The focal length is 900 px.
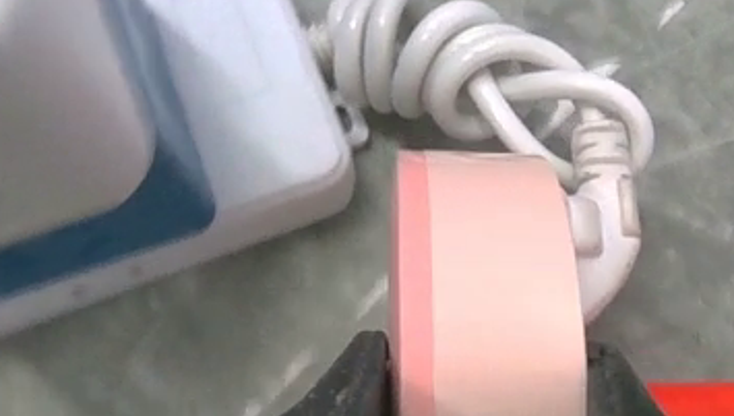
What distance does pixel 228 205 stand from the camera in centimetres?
21.1

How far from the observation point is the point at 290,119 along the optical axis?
215 millimetres

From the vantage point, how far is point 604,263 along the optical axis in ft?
0.60

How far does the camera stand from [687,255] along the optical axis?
234mm

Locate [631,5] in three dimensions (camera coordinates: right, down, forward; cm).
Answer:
(7.7, -5.9, 25.3)

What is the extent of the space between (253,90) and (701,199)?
122mm

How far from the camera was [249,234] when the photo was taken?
0.22m

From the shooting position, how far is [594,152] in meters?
0.20

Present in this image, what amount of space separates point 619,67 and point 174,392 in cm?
14.6

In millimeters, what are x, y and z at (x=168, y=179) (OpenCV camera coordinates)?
(-37, -5, 184)

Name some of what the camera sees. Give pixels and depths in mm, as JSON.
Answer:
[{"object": "plug", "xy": [606, 226], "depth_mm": 188}]

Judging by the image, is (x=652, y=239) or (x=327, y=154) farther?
(x=652, y=239)

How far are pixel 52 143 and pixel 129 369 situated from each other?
0.12 meters

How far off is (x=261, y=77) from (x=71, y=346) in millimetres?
79

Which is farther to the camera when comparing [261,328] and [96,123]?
[261,328]

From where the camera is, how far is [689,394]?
15.2cm

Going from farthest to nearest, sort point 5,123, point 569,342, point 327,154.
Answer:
point 327,154
point 569,342
point 5,123

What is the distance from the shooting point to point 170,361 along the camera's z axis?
0.23m
